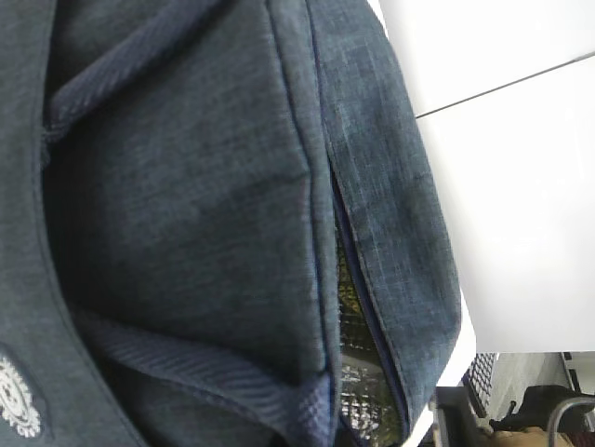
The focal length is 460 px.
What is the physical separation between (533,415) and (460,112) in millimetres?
1295

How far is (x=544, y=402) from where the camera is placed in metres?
1.545

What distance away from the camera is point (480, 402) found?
92.0 centimetres

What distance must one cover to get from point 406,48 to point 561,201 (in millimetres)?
316

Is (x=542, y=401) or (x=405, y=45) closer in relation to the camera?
(x=405, y=45)

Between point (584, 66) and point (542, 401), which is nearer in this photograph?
point (584, 66)

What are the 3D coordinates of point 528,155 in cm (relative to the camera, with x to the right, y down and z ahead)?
(32.8, -7.6, 65.4)

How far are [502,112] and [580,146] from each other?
0.360 feet

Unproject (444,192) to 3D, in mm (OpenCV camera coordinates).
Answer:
(234, -25, 725)

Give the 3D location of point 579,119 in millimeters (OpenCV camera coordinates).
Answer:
(374, -117, 611)

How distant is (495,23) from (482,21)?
1.9cm

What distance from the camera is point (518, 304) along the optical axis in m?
0.703

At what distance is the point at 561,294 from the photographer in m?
0.671

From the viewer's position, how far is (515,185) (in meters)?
0.672

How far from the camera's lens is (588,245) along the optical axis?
638 mm

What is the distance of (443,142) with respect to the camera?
712 millimetres

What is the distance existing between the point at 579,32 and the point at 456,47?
15.2 centimetres

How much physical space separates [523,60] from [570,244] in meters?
0.264

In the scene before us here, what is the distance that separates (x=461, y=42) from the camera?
2.184ft

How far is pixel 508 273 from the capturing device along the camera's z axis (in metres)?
0.701

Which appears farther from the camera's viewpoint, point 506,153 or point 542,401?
point 542,401
